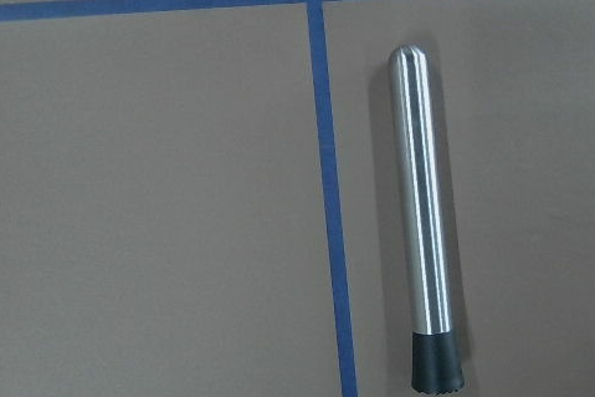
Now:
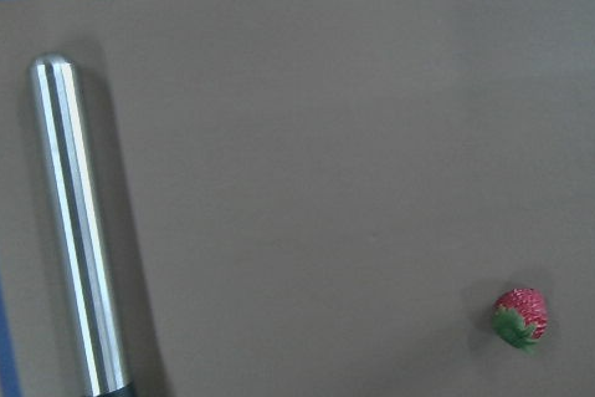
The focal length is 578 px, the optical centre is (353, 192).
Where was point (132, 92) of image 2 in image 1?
[459, 82]
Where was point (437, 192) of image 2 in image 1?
out of view
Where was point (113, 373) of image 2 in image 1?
[443, 318]
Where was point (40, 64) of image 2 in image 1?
[401, 53]
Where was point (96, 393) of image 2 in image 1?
[429, 332]
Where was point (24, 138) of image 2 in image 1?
[371, 115]
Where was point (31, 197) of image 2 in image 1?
[373, 165]
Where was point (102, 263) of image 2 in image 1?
[437, 222]
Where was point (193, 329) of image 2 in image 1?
[493, 287]
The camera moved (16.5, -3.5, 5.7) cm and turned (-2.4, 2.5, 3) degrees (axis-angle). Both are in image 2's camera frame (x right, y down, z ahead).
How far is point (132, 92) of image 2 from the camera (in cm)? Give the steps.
In image 1: (459, 82)
Lens distortion: small
Corrected for the turn = (459, 82) rotated by (2.4, -2.5, -3) degrees = (427, 53)
Disparity in x = 427 - 132 = 295 px
Pixels from centre = 427 - 353 = 74 px
Depth = (focal length × move right - pixels from centre × move ahead) / disparity = (578 × 16.5 - 74 × 5.7) / 295 = (9537 - 421.8) / 295 = 9115.2 / 295 = 30.9 cm
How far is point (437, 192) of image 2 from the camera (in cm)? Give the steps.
In image 1: out of view, so can't triangulate
Estimated depth ≈ 33.8 cm
